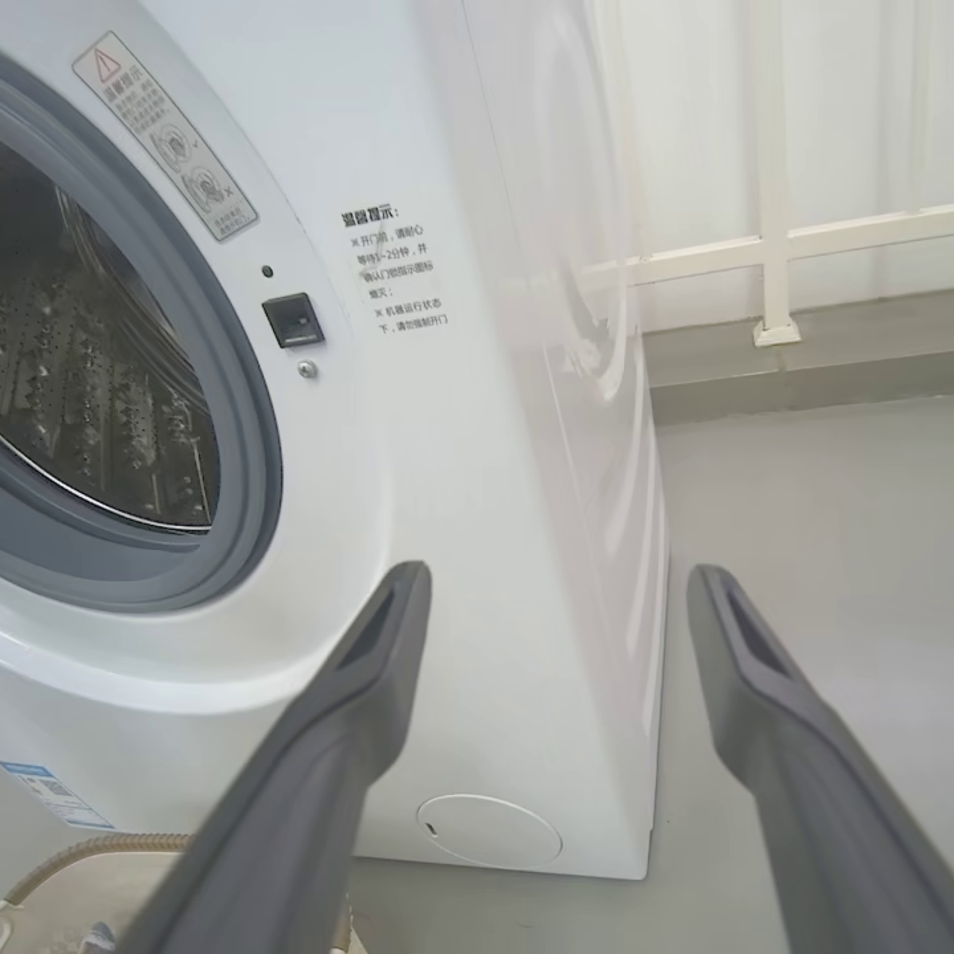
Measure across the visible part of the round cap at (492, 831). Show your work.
Physical size ≈ 9.7 cm
Opposite edges: (424, 824), (561, 839)
Size in pixels = sqrt((561 - 424)^2 + (839 - 824)^2) = 138 px
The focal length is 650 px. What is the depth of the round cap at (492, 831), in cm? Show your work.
Depth = focal length * physical size / size in pixels = 650 * 9.7 / 138 = 45.7 cm
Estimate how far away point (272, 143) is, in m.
0.214
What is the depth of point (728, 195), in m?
0.928
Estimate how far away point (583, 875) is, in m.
0.451
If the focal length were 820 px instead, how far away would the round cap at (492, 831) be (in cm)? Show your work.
Depth = focal length * physical size / size in pixels = 820 * 9.7 / 138 = 57.6 cm
